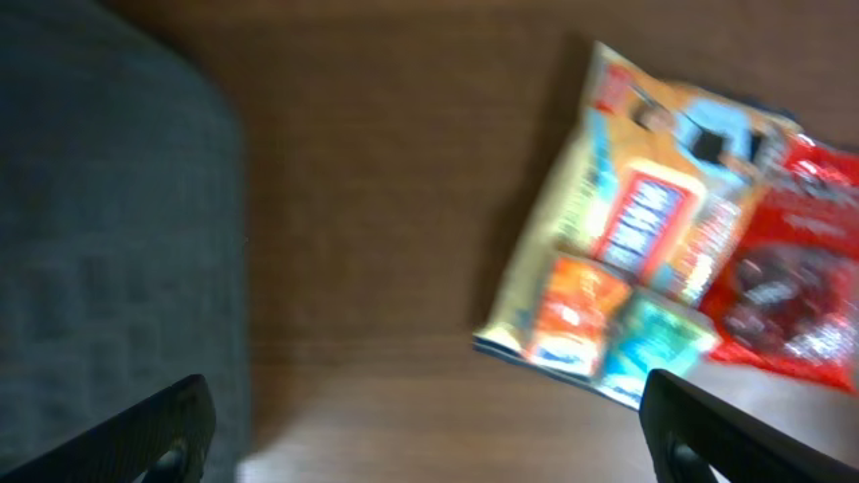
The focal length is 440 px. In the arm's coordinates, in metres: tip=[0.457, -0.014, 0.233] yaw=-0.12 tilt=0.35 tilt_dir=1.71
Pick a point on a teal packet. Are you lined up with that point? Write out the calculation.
Teal packet: pixel (663, 340)
Going straight down, the gripper lands at: (458, 250)
Gap right in the picture ≈ 0.130 m
Gap up in the picture ≈ -0.046 m
Picture right, in the arm's axes = (cos(yaw), sin(yaw)) = (cos(-0.12), sin(-0.12)) = (0.993, -0.120)
Picture up, in the arm's axes = (-sin(yaw), cos(yaw)) = (0.120, 0.993)
Move = gap right * picture right + gap up * picture up = 0.130 * (0.993, -0.120) + (-0.046) * (0.120, 0.993) = (0.124, -0.061) m
Target = tip + move = (0.457, -0.014) + (0.124, -0.061) = (0.581, -0.075) m
Length of the move = sqrt(0.124^2 + (-0.061)^2) = 0.138 m
Lined up (within 0.02 m)? 0.138 >= 0.02, so no
